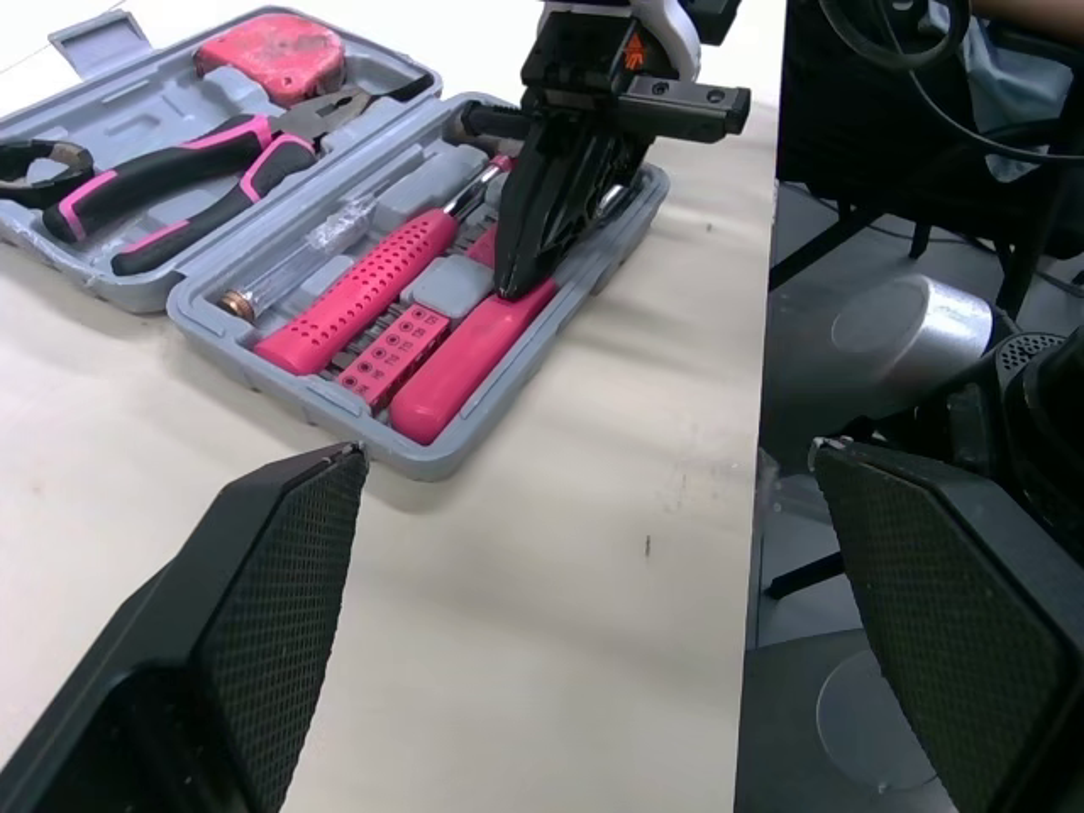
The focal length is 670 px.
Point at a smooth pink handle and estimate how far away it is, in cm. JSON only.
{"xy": [466, 348], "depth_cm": 23.2}
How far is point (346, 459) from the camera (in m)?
0.094
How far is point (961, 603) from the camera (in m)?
0.067
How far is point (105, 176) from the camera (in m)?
0.252
